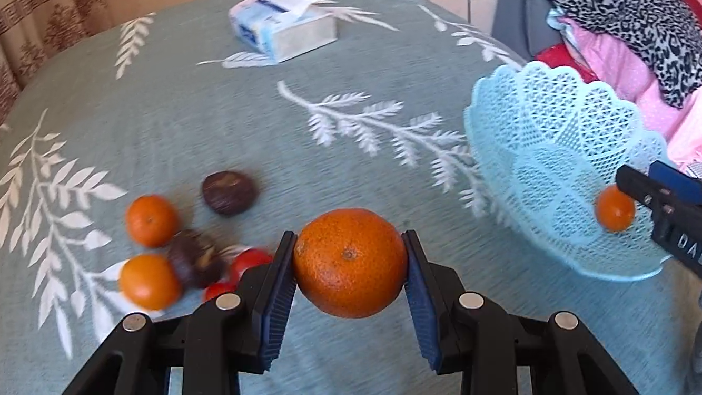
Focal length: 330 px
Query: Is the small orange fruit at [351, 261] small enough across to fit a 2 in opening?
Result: Yep.
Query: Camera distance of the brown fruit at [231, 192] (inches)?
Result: Estimated at 8.5 in.
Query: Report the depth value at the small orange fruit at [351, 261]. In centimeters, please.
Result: Roughly 9.5 cm from the viewpoint.
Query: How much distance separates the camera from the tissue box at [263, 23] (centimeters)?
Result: It's about 34.9 cm away.
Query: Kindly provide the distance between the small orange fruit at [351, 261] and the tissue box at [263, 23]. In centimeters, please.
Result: About 33.1 cm apart.
